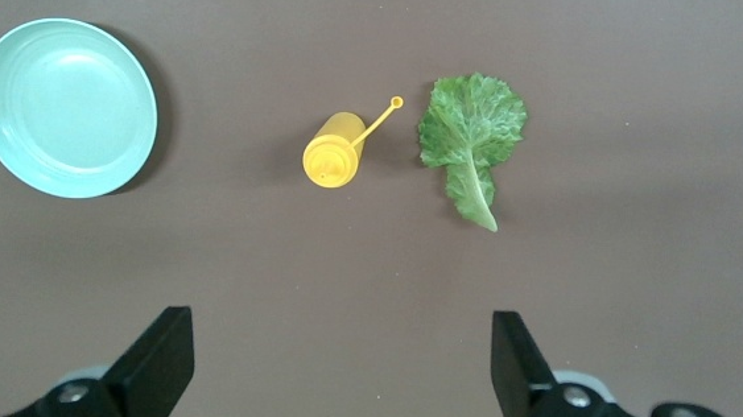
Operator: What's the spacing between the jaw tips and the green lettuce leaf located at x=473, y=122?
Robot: 414 millimetres
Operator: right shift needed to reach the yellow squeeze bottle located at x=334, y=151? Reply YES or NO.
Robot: NO
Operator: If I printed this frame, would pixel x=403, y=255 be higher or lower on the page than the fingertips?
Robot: higher
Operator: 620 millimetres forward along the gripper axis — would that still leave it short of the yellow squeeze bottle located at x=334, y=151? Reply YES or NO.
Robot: NO
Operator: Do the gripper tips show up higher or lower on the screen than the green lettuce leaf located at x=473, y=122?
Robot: lower
